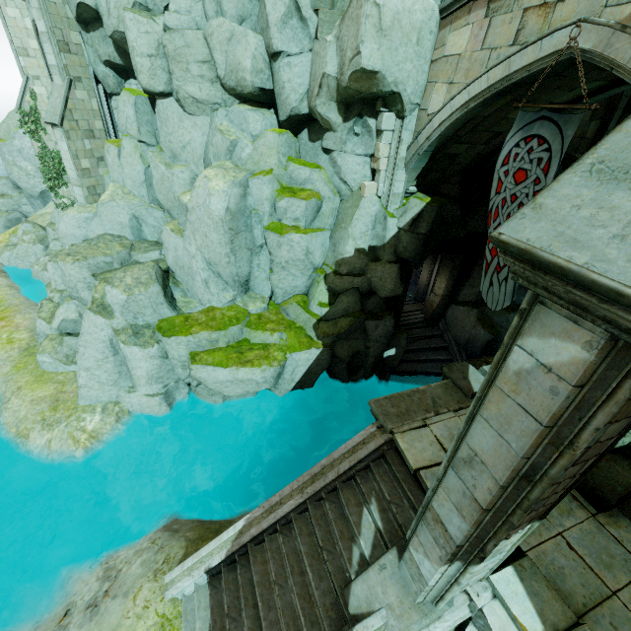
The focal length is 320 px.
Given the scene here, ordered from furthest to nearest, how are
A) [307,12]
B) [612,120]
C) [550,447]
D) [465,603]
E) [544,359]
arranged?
[612,120] → [307,12] → [465,603] → [550,447] → [544,359]

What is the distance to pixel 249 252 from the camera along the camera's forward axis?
13141 mm

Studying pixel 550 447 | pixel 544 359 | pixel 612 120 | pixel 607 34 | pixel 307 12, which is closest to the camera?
pixel 544 359

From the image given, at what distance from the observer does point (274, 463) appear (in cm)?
1144

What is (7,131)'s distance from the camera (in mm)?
24281

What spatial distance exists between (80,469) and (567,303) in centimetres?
1395

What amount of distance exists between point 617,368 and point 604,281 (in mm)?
866

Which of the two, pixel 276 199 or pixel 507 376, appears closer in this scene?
pixel 507 376

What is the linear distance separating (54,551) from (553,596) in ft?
38.7

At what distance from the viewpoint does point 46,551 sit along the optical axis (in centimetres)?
881

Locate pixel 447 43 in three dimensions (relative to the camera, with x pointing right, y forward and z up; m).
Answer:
(3.66, 8.77, 7.55)

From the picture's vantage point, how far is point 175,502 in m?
10.2

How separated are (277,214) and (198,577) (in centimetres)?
1127

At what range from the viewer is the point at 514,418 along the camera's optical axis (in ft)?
8.52

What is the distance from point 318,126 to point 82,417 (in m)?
14.0

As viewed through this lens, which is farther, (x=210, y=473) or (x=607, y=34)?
(x=210, y=473)

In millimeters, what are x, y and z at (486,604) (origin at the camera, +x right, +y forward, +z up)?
(2359, 4352, -3991)

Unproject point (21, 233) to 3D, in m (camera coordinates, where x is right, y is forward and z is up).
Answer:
(-19.75, 21.17, 5.52)

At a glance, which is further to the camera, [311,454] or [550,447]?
[311,454]

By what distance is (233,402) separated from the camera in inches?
531

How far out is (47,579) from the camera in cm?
830

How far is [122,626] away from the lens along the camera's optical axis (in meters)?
6.59

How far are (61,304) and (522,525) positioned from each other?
16877 millimetres
